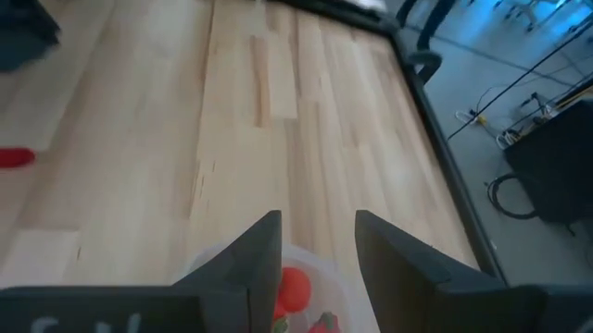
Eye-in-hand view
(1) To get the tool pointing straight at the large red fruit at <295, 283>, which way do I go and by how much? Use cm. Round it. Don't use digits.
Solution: left: one centimetre and down: fourteen centimetres
